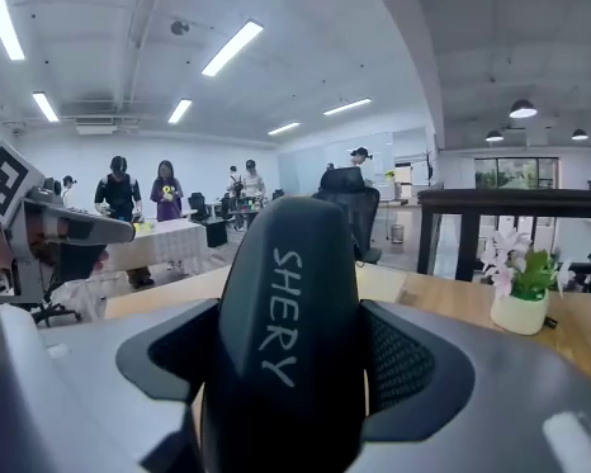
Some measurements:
What's the spatial distance between the spot at pixel <364, 77> and the spot at pixel <165, 273>? Taking depth into account, the spot at pixel <364, 77> and the spot at pixel <165, 273> are 5.65 metres apart.
How far away does the spot at pixel <454, 91> sit from the point where this was shot? The estimated depth of the spot at pixel <454, 91> from the camera is 2.92 metres.
is the camera less than 2 metres away from the spot at pixel <269, 102>
Return a boolean. false
What's the depth of the spot at pixel <222, 256> in this frame? The range from the camera to the spot at pixel <222, 256> is 3.03 metres.
